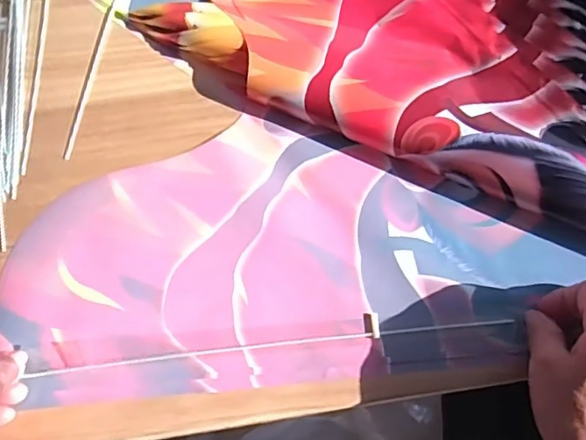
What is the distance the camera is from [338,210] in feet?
1.355

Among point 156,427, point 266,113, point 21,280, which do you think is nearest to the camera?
point 156,427

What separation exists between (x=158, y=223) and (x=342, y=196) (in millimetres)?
137

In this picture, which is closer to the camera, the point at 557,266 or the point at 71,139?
the point at 557,266

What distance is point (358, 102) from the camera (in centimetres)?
41.9

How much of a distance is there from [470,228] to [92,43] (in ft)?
1.156

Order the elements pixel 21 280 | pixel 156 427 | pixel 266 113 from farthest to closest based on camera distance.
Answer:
pixel 266 113 → pixel 21 280 → pixel 156 427

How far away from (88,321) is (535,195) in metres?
0.323

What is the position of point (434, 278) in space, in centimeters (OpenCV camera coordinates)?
(10.2, 4.1, 38.8)

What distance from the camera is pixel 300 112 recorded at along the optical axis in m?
0.434

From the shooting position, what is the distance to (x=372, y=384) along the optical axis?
36.2 cm

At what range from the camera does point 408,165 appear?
0.424 meters

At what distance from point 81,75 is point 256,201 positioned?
0.631ft

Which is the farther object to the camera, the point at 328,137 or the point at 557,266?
the point at 328,137

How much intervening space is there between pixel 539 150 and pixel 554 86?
0.060 meters

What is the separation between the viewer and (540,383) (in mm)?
316

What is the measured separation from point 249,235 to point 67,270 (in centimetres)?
12.9

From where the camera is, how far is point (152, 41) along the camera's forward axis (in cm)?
48.6

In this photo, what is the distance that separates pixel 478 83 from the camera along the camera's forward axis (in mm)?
427

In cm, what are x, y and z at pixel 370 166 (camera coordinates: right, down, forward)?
(6.1, -4.1, 42.7)

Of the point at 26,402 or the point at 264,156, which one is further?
the point at 264,156

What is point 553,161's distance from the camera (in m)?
0.389

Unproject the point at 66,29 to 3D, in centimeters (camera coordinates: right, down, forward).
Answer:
(-19.4, -16.5, 49.6)
